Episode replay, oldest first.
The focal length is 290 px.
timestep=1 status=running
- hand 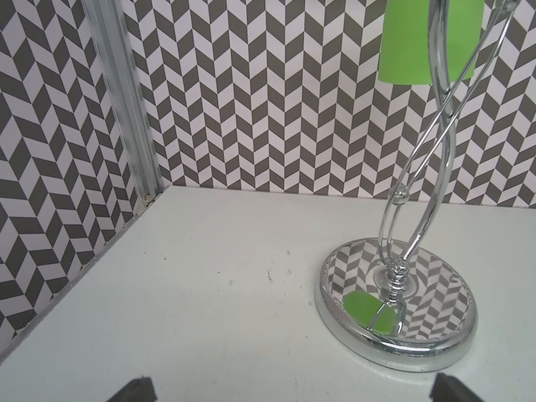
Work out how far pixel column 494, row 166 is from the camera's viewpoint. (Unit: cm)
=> 42.8 cm.
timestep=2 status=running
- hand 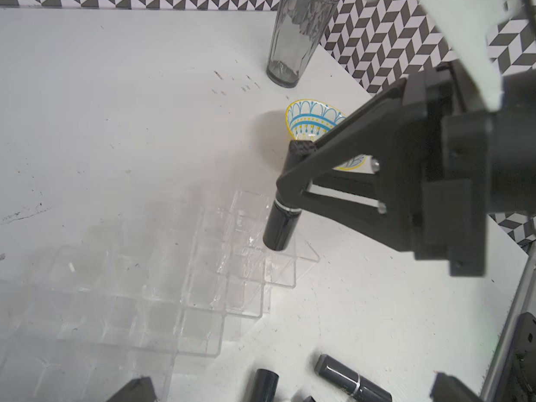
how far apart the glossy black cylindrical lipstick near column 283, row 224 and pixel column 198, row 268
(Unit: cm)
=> 13.1 cm.
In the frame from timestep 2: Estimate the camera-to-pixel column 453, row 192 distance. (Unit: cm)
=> 10.5 cm.
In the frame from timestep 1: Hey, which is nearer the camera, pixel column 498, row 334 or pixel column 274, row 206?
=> Pixel column 498, row 334.
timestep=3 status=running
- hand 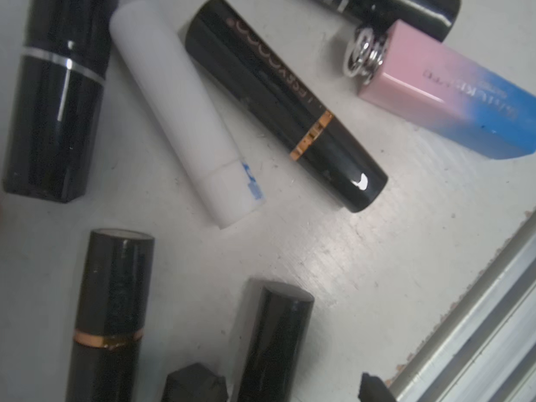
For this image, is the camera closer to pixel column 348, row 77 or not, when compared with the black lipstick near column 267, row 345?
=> No.
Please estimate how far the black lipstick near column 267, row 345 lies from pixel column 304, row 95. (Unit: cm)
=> 8.1 cm.
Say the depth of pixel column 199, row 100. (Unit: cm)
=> 9.6 cm.
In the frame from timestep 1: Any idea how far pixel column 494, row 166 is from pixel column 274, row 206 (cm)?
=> 33.8 cm.
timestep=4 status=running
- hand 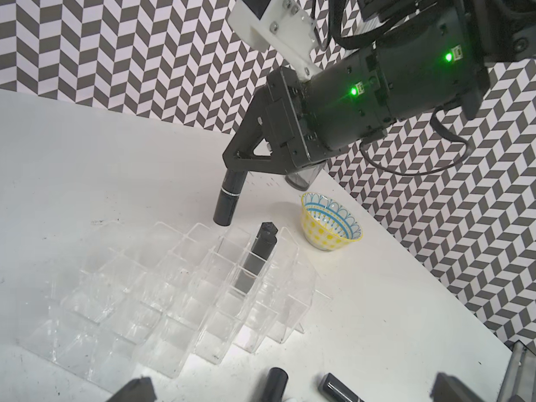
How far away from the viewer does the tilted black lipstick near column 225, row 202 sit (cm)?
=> 31.6 cm.
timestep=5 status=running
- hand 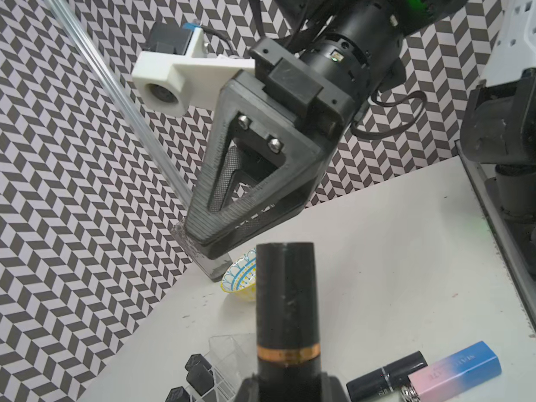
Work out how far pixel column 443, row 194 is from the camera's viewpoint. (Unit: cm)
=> 44.3 cm.
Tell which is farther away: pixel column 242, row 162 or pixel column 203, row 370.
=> Pixel column 203, row 370.
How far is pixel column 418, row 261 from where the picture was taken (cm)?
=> 35.4 cm.
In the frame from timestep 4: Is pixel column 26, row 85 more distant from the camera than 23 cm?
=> Yes.
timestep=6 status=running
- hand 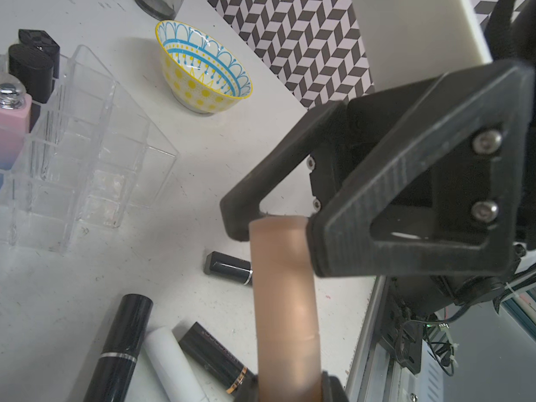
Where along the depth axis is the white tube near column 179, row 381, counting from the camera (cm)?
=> 18.2 cm.
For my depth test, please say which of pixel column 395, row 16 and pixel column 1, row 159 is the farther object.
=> Pixel column 1, row 159.
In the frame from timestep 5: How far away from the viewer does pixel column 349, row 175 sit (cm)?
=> 70.8 cm.
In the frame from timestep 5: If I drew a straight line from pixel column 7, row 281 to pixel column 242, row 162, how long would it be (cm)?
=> 59.5 cm.
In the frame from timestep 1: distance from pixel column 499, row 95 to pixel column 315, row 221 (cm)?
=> 29.5 cm.
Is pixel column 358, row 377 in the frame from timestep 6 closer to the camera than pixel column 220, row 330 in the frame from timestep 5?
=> Yes.
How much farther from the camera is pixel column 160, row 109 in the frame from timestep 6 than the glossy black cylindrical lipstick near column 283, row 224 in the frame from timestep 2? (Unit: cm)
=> 16.4 cm.
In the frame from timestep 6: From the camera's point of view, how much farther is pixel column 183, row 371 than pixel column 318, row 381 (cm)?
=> 9.5 cm.
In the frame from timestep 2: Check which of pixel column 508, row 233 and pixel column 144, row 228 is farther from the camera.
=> Pixel column 508, row 233.
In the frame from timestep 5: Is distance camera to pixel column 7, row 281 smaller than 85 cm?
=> Yes.
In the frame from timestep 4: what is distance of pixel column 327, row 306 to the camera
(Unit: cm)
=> 39.9 cm.
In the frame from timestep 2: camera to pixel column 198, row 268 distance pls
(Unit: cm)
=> 29.0 cm.
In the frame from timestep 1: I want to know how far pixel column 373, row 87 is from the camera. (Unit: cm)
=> 41.4 cm.
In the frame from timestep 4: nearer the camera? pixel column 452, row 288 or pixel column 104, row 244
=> Pixel column 104, row 244.
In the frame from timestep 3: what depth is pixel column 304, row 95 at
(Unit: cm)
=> 9.9 cm.
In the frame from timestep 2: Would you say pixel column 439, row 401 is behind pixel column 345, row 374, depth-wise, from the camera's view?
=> No.
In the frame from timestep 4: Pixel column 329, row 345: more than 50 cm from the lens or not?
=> No.
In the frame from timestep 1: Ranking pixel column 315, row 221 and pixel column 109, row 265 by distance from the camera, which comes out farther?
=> Pixel column 315, row 221.
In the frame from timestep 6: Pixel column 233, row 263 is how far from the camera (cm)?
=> 26.2 cm.
